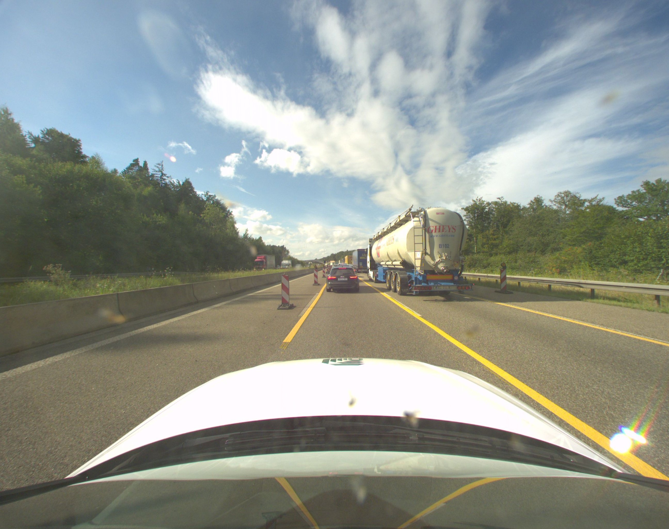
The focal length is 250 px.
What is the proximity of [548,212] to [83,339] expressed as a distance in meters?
82.8

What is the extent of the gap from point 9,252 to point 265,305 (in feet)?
91.3

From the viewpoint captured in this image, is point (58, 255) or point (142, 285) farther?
point (58, 255)

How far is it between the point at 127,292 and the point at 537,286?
56.6ft

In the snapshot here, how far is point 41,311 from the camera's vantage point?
521 cm

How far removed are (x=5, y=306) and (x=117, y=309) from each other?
2.09 metres

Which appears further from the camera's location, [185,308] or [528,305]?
[185,308]

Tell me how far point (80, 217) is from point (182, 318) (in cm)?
2917

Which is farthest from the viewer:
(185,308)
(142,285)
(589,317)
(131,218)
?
(131,218)

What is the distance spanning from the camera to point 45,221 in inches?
879

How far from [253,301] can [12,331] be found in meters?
6.47

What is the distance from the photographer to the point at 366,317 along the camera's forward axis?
7130 mm

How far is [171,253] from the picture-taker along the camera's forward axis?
40791 mm

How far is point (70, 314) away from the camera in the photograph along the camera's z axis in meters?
5.73

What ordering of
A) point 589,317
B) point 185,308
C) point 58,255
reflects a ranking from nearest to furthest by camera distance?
point 589,317, point 185,308, point 58,255

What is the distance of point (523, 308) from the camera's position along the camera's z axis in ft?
26.4

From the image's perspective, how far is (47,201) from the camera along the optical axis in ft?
81.6

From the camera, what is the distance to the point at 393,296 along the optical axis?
11.7 meters

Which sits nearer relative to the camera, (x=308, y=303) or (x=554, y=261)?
(x=308, y=303)

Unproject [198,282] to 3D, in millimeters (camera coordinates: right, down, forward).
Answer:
(-6564, 899, 11707)

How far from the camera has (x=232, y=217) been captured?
65.2m

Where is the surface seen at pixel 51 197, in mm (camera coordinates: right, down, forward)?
(-29510, -6638, 25652)

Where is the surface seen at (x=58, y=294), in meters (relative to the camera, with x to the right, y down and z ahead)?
(-6.56, 0.73, 5.85)
